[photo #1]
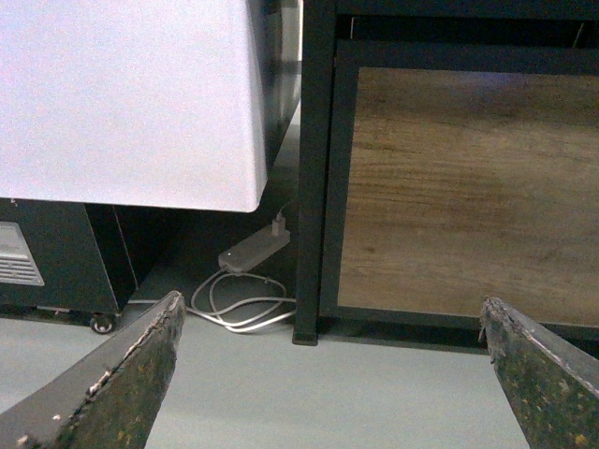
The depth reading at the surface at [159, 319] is 8.5 cm.
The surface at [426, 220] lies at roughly 55.5 cm from the camera.
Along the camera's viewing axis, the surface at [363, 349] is 76.5 cm out.
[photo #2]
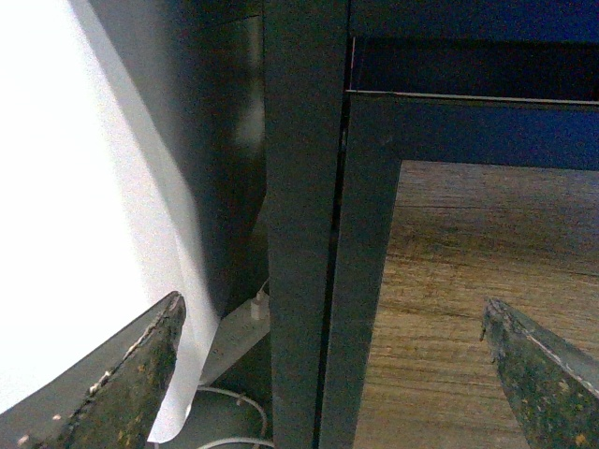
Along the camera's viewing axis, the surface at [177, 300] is 9.4 cm out.
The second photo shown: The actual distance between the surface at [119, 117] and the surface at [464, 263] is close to 19.3 cm.
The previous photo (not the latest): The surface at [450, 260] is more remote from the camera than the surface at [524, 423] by 50.5 cm.
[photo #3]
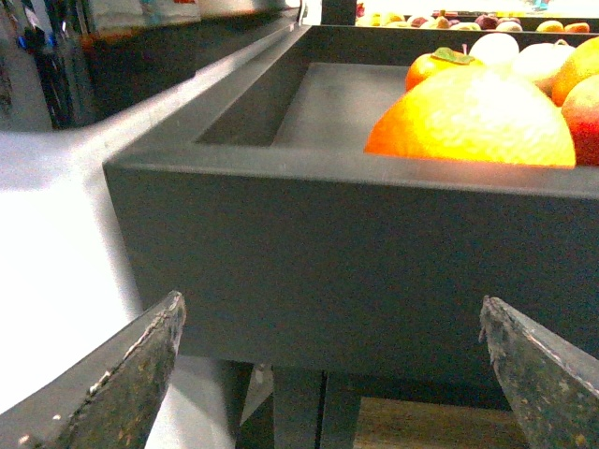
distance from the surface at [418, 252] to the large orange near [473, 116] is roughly 6.2 cm
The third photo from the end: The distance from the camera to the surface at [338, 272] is 63.1 cm.
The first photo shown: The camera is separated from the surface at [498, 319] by 9.1 cm.
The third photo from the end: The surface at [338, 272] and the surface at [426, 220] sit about 16.7 cm from each other.
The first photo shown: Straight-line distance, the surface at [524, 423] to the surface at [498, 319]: 2.3 cm.
